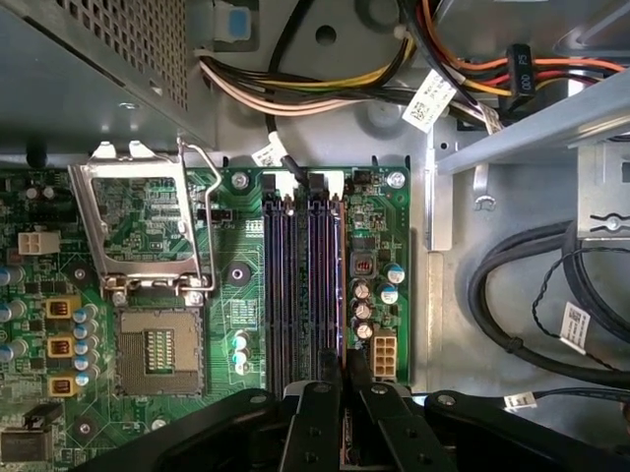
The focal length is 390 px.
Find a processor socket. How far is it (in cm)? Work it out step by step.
Pixel: (158, 348)
Opposite edges: (118, 352), (202, 352)
Span in the image = 202 - 118 = 84 px
True span ≈ 3.9 cm
Depth = focal length · true span / span in the image = 390 · 3.9 / 84 = 18.1 cm
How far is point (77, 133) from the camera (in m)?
0.145
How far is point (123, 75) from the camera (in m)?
0.098
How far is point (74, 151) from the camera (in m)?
0.182
